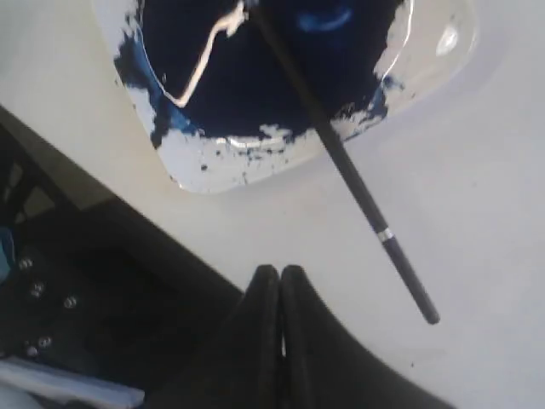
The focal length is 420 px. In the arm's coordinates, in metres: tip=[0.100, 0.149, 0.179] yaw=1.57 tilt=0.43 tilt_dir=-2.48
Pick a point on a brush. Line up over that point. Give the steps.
Brush: pixel (358, 192)
Going straight down, the gripper lands at: (337, 230)
Gap right in the image ≈ 0.012 m
Gap up in the image ≈ 0.027 m
Image right, in the arm's axes = (cos(yaw), sin(yaw)) = (cos(1.57), sin(1.57)) = (0.001, 1.000)
Image up, in the arm's axes = (-sin(yaw), cos(yaw)) = (-1.000, 0.001)
Move = gap right × image right + gap up × image up = 0.012 × (0.001, 1.000) + 0.027 × (-1.000, 0.001) = (-0.027, 0.012) m
New position = tip + move = (0.100, 0.149) + (-0.027, 0.012) = (0.073, 0.161) m
Distance to move = √((-0.027)² + 0.012²) = 0.030 m
Lined up before moving (within 0.02 m)? 0.030 ≥ 0.02, so no
